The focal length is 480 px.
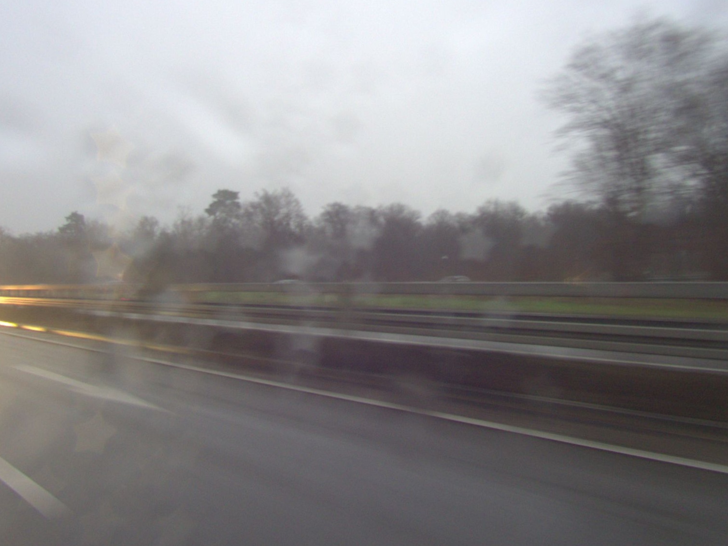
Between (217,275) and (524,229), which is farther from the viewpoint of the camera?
(217,275)

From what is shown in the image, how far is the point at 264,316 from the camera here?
9895mm

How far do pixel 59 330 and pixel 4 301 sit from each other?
10.1 m

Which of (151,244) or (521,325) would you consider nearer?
(521,325)

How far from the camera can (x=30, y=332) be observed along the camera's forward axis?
15.2m

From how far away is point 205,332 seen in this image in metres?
11.4

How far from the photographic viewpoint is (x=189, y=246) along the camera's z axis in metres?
74.3

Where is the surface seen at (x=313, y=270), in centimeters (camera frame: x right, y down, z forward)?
(-747, -35, 7059)

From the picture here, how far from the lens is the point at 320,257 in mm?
70315

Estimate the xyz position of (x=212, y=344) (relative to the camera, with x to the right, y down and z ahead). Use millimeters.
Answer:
(-3172, 1453, 9877)

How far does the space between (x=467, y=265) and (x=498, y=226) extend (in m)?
0.75

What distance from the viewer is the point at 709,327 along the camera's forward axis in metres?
5.50

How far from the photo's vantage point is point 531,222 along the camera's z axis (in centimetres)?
675

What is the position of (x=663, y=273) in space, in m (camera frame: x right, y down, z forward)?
(3.49, 0.01, 5.87)

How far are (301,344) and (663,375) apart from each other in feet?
18.0

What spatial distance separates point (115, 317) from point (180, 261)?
203ft

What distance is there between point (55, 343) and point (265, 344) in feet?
20.3

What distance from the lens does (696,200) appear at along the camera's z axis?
27.4 m

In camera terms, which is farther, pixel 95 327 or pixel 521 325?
pixel 95 327

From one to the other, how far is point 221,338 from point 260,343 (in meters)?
1.77

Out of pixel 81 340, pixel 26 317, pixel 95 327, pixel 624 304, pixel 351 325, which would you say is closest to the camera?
pixel 624 304

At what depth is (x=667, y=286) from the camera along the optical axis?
582 centimetres

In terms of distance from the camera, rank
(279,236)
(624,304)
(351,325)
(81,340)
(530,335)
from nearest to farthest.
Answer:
(624,304) → (530,335) → (351,325) → (81,340) → (279,236)
